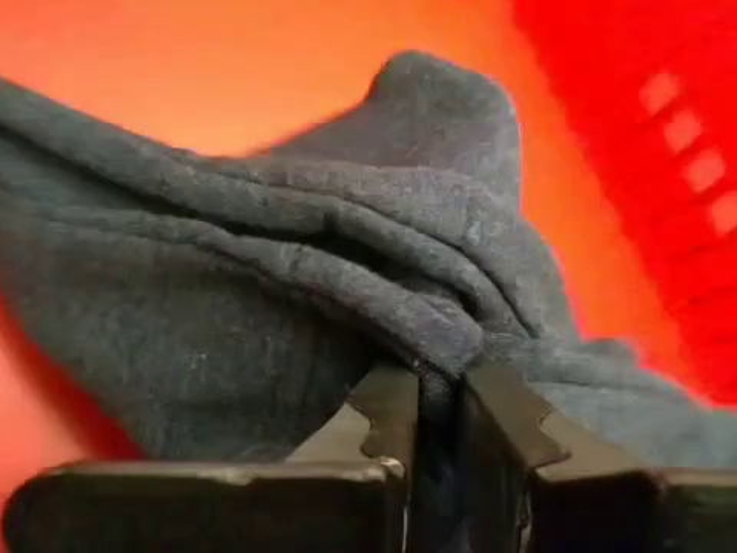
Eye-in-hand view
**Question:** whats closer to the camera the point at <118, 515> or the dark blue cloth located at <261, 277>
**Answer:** point at <118, 515>

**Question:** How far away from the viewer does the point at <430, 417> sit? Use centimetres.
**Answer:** 8.9

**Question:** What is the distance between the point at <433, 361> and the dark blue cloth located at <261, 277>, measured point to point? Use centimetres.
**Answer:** 3.8

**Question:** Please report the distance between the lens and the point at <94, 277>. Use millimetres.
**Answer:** 110

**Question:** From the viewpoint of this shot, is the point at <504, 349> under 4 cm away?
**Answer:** no

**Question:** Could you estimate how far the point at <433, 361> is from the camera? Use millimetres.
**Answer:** 87

